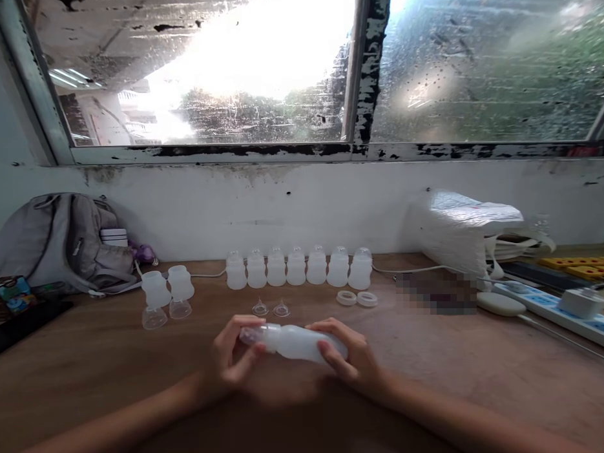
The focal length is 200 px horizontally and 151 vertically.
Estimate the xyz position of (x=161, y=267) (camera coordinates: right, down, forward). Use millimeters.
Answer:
(-462, 178, 605)

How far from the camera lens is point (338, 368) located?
256 mm

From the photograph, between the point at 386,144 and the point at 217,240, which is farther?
the point at 386,144

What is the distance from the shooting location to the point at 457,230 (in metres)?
0.56

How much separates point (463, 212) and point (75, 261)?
1.01 m

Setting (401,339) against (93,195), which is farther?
(93,195)

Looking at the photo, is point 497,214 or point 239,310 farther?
point 497,214

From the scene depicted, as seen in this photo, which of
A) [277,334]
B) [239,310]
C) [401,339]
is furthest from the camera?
[239,310]

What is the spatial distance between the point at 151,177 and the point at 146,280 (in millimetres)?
395

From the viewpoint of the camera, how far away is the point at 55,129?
0.47 metres

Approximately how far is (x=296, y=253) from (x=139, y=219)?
530mm

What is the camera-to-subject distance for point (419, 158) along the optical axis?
791 mm

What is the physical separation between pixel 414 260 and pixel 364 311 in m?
0.40

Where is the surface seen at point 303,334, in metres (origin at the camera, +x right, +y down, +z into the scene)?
(0.000, 0.194, 0.283)

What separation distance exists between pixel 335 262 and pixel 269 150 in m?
0.48

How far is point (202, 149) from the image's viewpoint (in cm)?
58.1

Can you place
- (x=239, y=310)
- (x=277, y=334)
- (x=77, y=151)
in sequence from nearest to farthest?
1. (x=277, y=334)
2. (x=239, y=310)
3. (x=77, y=151)

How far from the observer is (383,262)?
73.1cm

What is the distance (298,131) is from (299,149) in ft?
0.22

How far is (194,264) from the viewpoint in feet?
2.15

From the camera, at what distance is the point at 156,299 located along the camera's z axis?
41.0cm

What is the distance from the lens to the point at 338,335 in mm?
285

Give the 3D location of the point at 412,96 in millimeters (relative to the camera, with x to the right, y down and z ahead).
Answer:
(337, -541, 718)
